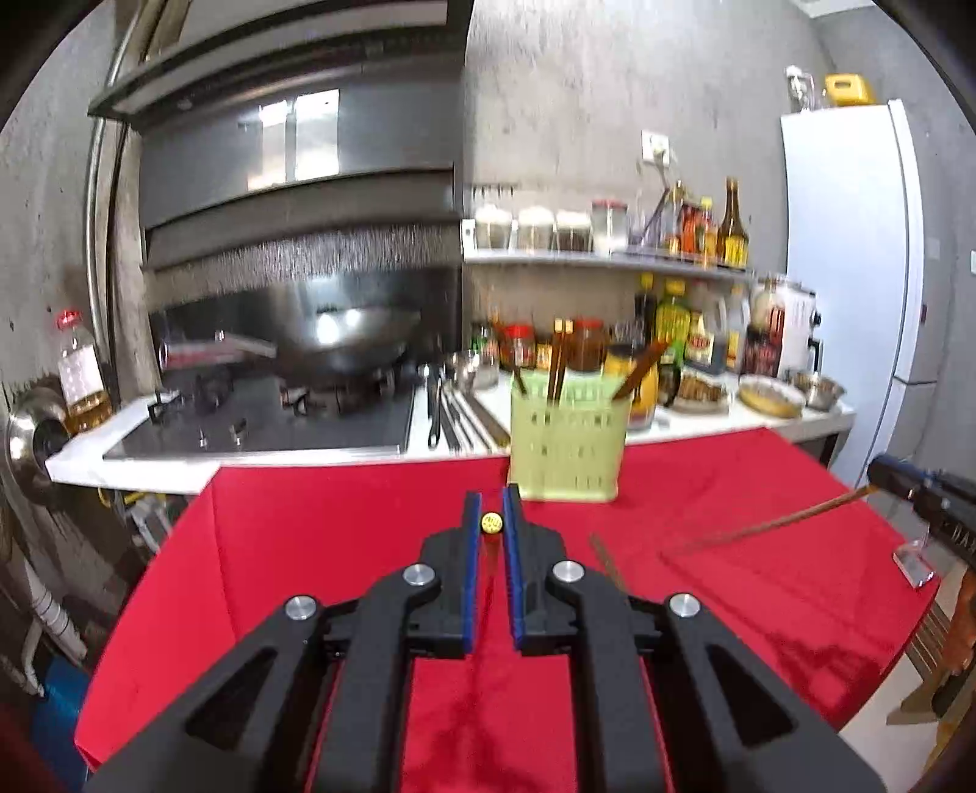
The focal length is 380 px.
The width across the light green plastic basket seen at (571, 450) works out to 5.2 inches.
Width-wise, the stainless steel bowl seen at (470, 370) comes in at 4.2 inches.
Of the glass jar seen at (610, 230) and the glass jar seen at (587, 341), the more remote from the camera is the glass jar seen at (587, 341).
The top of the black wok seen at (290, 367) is 7.8 inches above the table.
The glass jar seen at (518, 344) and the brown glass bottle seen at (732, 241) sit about 25.7 inches from each other.
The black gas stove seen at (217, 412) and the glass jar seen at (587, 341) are 34.3 inches apart.
